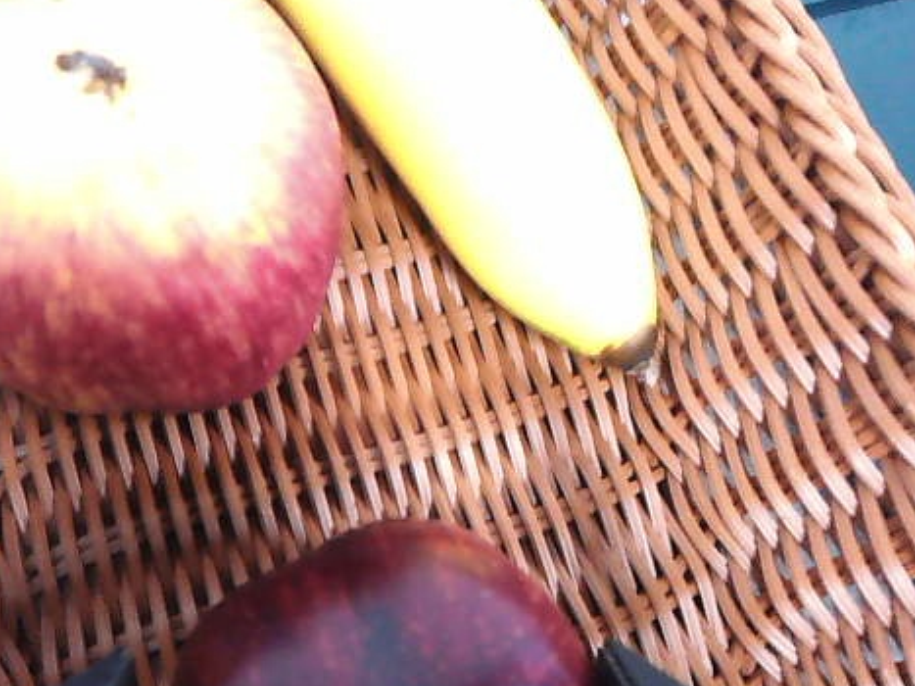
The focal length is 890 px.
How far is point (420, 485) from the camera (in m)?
0.18
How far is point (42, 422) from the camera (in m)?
0.18
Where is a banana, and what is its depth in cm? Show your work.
Position in the image: (482, 151)
Endpoints: (420, 202), (591, 81)
Span in the image = sqrt((591 - 420)^2 + (202 - 81)^2) = 209 px
True span: about 3.8 cm
Depth = focal length * true span / span in the image = 890 * 3.8 / 209 = 16.2 cm
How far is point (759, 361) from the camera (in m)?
0.16
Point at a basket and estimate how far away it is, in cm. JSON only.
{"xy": [747, 496], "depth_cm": 16.9}
